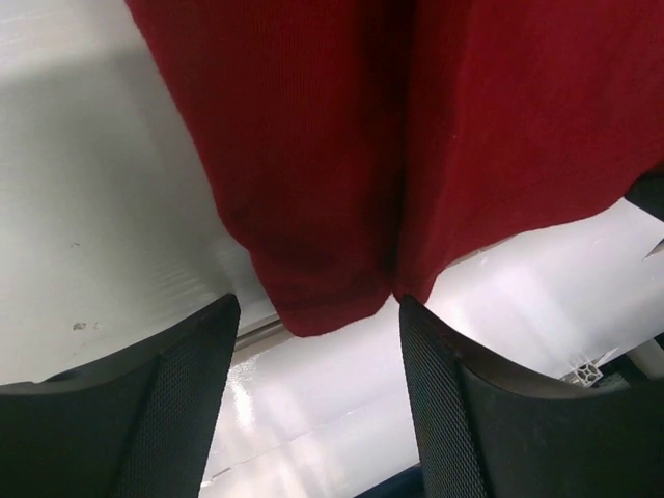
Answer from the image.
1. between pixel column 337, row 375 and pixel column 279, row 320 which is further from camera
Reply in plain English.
My answer is pixel column 337, row 375.
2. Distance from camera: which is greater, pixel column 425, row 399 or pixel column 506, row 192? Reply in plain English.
It's pixel column 506, row 192.
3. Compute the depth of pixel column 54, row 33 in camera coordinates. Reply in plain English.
Approximately 7.0 centimeters.
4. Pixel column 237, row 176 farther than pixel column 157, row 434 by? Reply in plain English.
I'd say 2.6 centimeters.
